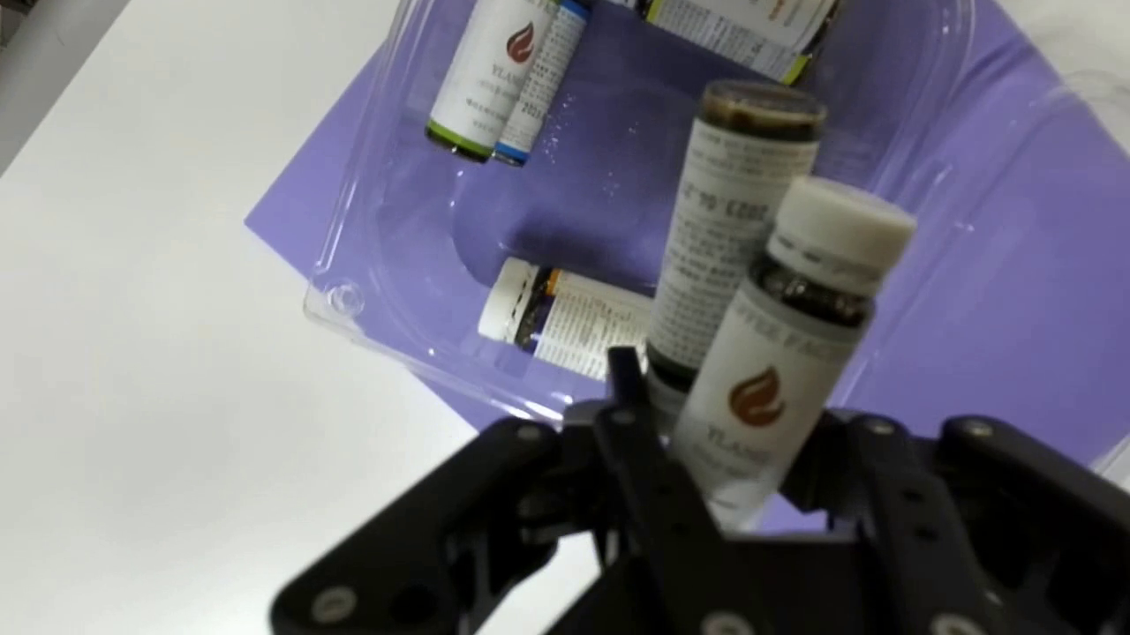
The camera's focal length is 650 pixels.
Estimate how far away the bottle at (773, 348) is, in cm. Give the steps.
Physical span ≈ 2.2 cm
Edges: (722, 322), (836, 381)
Apparent span = sqrt((836 - 722)^2 + (381 - 322)^2) = 128 px
Depth = focal length * physical span / apparent span = 650 * 2.2 / 128 = 11.2 cm
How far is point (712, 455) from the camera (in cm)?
12.5
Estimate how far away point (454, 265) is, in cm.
27.4
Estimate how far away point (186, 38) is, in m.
0.258
